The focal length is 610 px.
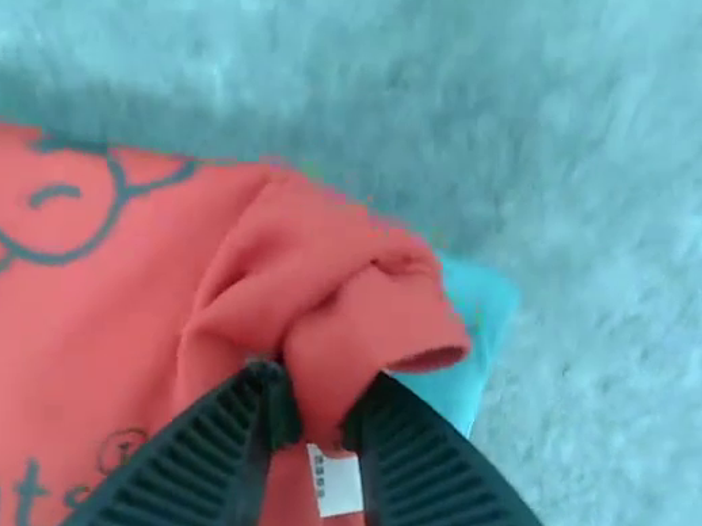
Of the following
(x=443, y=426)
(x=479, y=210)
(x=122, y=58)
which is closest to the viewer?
(x=443, y=426)

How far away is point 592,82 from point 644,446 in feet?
0.391

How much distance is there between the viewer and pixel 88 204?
13.8 centimetres

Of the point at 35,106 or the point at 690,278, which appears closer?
the point at 35,106

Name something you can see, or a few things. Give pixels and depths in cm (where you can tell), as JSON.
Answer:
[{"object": "red shirt", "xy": [317, 298]}, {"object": "teal shirt", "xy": [473, 300], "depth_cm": 16.8}]

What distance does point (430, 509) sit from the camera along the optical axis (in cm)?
8.8

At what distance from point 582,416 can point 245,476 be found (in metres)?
0.134

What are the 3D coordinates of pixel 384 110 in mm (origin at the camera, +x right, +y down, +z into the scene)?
(10, -44, 176)

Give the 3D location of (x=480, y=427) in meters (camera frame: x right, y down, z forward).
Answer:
(0.040, 0.051, 0.188)

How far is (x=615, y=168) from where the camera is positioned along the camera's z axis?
0.192 m

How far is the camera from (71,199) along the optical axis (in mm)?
138

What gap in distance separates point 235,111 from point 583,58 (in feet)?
0.349

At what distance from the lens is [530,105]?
7.27 inches

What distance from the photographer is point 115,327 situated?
14.0cm

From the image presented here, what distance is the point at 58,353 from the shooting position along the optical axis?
0.451ft

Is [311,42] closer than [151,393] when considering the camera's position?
No

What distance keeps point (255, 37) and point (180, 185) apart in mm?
53

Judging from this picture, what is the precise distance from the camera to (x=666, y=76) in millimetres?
193
